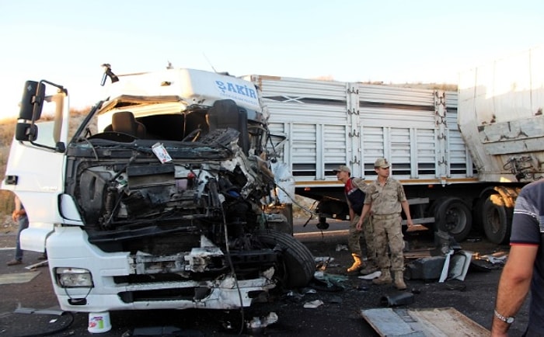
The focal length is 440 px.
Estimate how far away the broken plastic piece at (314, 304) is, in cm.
473.2
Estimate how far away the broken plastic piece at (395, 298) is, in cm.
475.8
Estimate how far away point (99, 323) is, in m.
3.693
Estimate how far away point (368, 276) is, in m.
6.131
